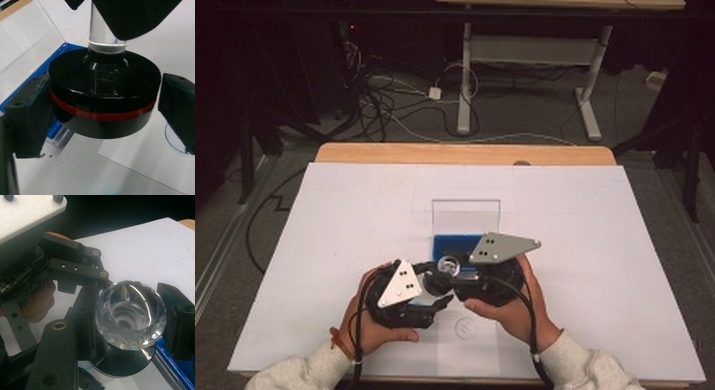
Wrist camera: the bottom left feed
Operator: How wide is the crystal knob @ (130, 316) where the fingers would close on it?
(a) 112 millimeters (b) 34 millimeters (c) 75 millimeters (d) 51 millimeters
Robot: (b) 34 millimeters
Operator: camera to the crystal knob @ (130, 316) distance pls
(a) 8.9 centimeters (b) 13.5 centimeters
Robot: (a) 8.9 centimeters
